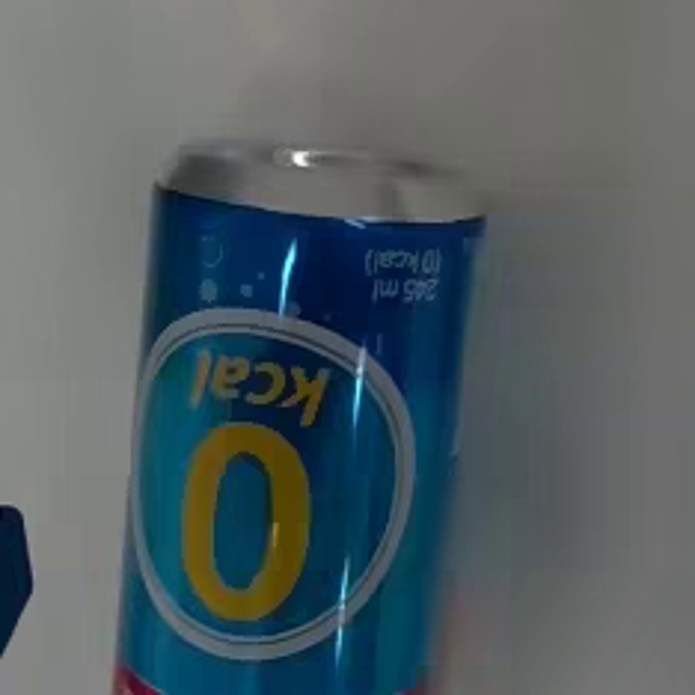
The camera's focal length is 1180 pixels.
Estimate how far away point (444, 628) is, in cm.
21.2
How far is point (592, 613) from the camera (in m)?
0.202
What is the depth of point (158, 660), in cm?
17.3
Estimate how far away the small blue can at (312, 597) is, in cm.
18.4
